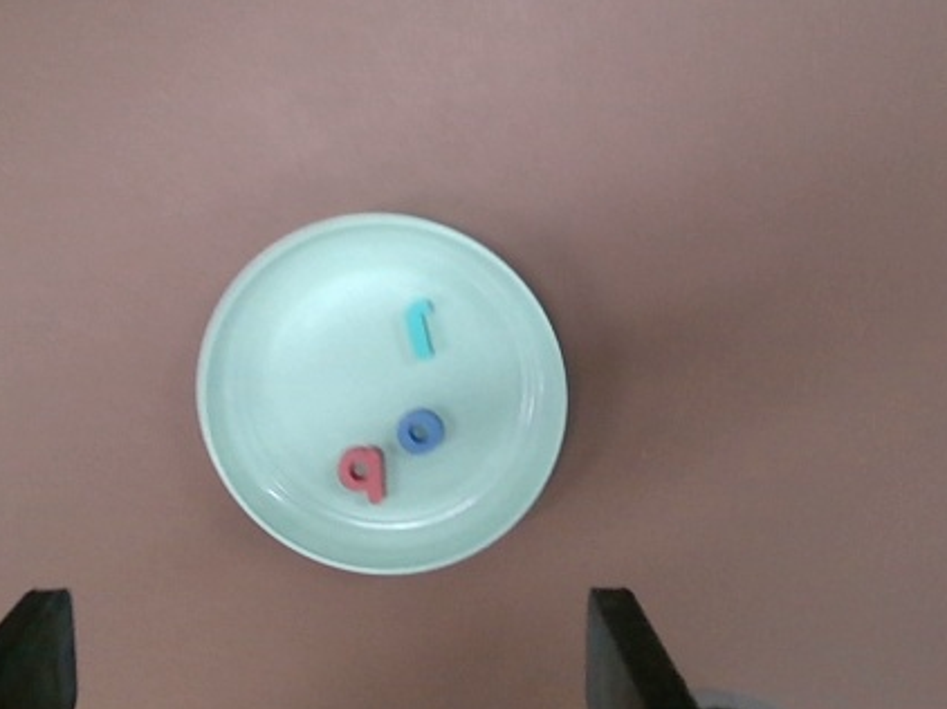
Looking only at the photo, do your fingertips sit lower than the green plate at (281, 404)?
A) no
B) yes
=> B
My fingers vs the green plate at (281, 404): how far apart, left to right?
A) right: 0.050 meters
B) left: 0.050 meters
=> B
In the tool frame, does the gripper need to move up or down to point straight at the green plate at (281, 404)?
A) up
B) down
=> B
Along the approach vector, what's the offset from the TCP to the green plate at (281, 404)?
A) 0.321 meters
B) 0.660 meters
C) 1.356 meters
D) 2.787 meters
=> A
